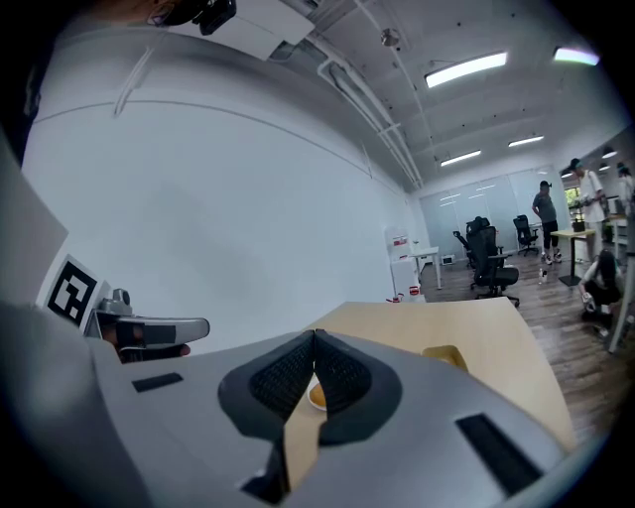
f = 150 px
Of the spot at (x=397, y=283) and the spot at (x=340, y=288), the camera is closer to the spot at (x=340, y=288).
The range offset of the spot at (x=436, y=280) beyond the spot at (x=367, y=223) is 123 centimetres.
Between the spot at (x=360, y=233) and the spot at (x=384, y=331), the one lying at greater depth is the spot at (x=360, y=233).
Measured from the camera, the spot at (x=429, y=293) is 225 centimetres away.
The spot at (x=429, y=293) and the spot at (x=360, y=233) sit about 199 centimetres from each other.
